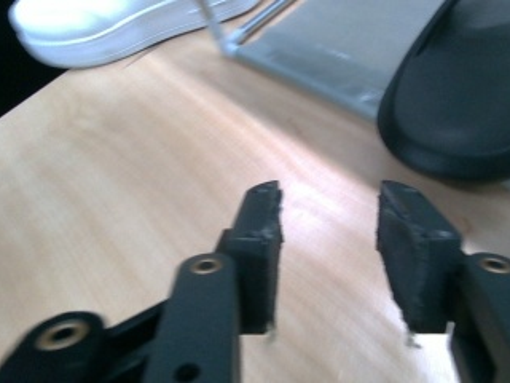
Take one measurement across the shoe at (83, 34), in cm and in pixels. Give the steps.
Actual size: about 16.6 cm
Endpoints: (18, 34), (179, 34)
Size in the image = 179 - 18 = 161 px
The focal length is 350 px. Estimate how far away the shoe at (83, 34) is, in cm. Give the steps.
Distance = focal length * actual size / size in the image = 350 * 16.6 / 161 = 36.1 cm
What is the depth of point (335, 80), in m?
0.252
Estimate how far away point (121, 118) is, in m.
0.302
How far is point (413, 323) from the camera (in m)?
0.078
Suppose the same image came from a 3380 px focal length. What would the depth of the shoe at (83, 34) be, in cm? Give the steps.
Distance = focal length * actual size / size in the image = 3380 * 16.6 / 161 = 348.5 cm
